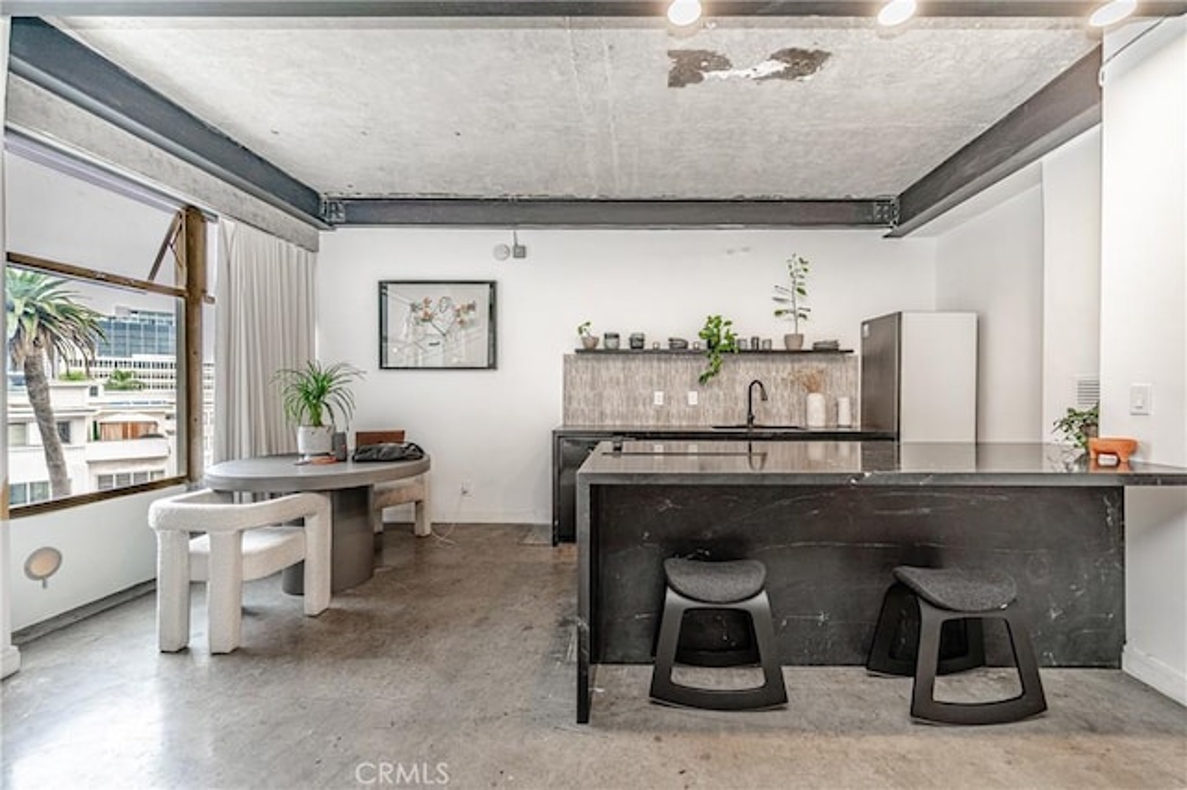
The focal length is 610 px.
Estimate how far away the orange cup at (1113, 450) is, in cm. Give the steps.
Opposite edges: (1087, 449), (1137, 449)
Real span ≈ 18.8 cm
Span in the image = 1137 - 1087 = 50 px
Distance from the camera = focal length × real span / span in the image = 610 × 18.8 / 50 = 229.4 cm
